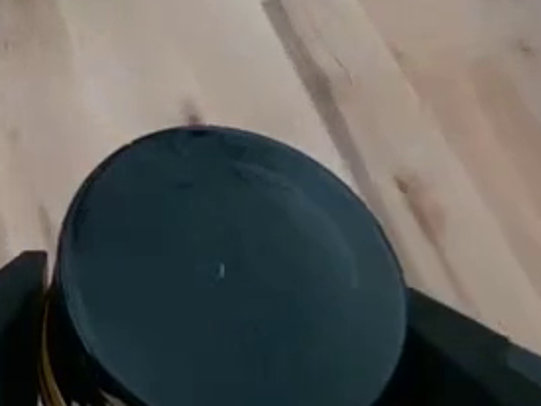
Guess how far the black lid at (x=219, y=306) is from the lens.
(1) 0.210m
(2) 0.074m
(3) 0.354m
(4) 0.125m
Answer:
2
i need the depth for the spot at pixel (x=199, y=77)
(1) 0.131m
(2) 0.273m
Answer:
2
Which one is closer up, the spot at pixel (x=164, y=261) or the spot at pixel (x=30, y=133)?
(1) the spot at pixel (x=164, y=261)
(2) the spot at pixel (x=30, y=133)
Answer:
1
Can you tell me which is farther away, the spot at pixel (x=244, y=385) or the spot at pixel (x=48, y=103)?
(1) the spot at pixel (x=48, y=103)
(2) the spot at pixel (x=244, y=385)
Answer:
1
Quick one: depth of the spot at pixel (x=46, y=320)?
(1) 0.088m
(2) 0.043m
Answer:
1
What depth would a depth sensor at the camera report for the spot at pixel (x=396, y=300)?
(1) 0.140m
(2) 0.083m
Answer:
2
